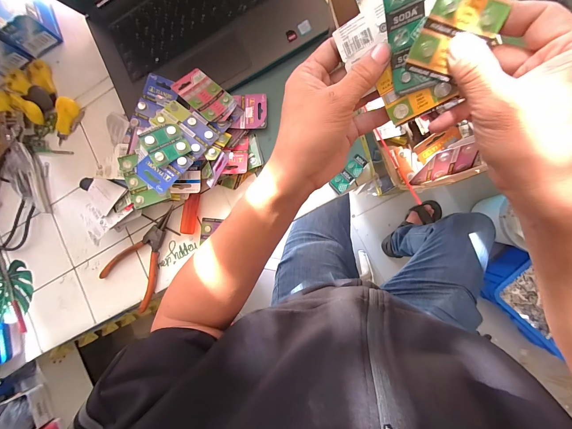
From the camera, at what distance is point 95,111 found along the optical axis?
427 millimetres

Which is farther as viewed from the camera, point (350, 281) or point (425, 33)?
point (350, 281)

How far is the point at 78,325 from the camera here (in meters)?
0.418

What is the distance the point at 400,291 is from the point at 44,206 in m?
0.682

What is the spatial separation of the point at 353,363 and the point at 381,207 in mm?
903

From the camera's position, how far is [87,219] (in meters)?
0.382

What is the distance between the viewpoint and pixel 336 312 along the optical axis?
10.76 inches

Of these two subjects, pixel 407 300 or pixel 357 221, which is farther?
pixel 357 221

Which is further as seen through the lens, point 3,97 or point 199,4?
point 3,97

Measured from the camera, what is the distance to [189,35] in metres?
0.386

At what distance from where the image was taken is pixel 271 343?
10.37 inches

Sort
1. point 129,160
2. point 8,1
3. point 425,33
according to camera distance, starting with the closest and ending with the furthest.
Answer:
1. point 425,33
2. point 129,160
3. point 8,1

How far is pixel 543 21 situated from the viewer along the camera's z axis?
0.522ft

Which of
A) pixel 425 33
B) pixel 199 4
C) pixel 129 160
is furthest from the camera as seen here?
pixel 199 4

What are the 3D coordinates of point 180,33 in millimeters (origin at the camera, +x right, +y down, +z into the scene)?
(-160, -277, 389)

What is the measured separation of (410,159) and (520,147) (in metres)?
0.178

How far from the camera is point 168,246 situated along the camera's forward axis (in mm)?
399

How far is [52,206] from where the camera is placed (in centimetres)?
43.9

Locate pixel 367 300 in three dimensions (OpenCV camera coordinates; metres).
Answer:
(0.094, 0.100, 0.294)

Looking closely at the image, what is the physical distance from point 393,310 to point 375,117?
20.6 centimetres

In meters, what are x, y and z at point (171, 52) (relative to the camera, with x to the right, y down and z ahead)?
(-0.175, -0.247, 0.390)

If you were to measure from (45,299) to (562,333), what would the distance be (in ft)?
2.254

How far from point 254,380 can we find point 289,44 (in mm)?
408
